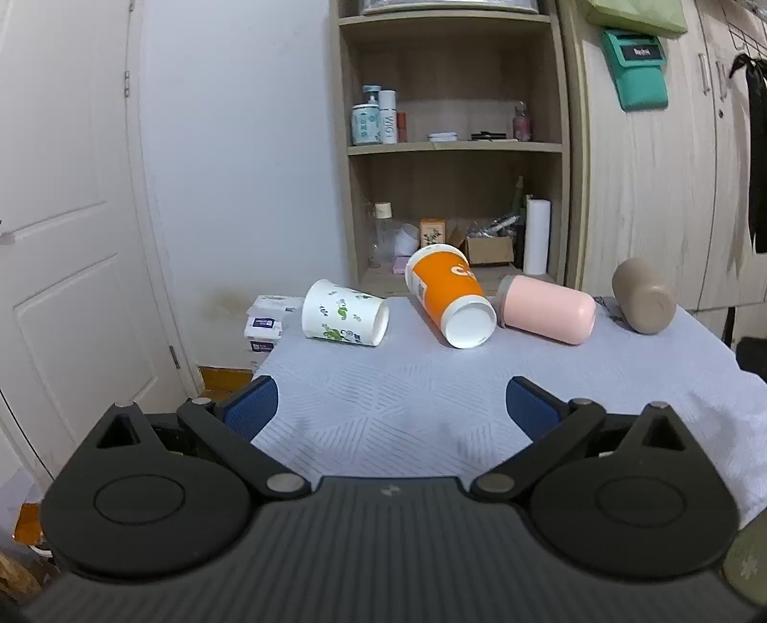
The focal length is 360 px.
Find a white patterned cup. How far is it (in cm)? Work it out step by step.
Location: (336, 314)
Edges: (303, 306), (388, 320)
Apparent span = sqrt((388 - 303)^2 + (320 - 306)^2) = 86 px
Physical span ≈ 9.8 cm
Distance = focal length * physical span / apparent span = 360 * 9.8 / 86 = 41.0 cm
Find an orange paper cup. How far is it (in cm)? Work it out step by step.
Location: (437, 273)
Edges: (428, 313), (475, 277)
Apparent span = sqrt((475 - 428)^2 + (313 - 277)^2) = 59 px
Physical span ≈ 6.8 cm
Distance = focal length * physical span / apparent span = 360 * 6.8 / 59 = 41.5 cm
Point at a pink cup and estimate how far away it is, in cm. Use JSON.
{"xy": [550, 310], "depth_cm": 36.4}
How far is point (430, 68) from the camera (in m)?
0.838
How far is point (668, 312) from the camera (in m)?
0.340
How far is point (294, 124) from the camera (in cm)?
101.2
